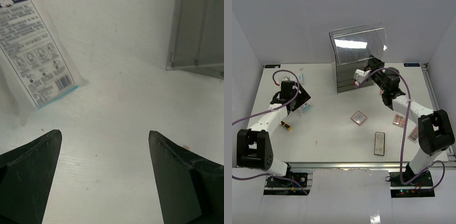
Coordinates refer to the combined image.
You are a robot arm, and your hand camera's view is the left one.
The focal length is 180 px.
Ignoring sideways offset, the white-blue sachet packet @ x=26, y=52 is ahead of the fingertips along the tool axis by 3.3 inches.
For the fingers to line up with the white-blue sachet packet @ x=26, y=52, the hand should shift 3.2 inches to the left.
